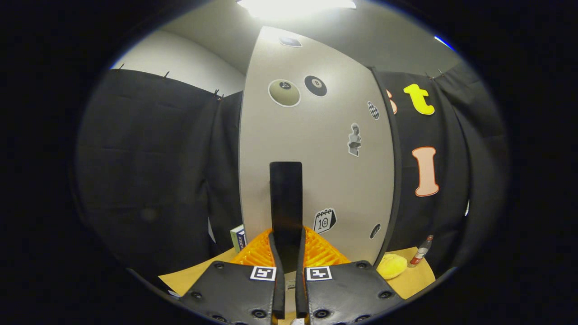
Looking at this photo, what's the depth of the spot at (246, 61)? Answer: About 173.2 cm.
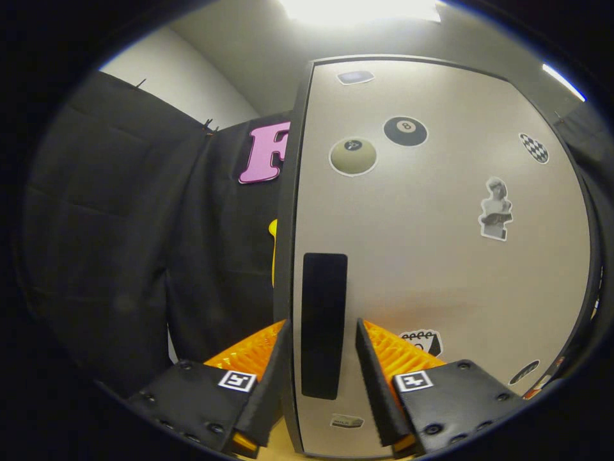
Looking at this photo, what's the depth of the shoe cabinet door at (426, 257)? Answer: About 14.0 cm.
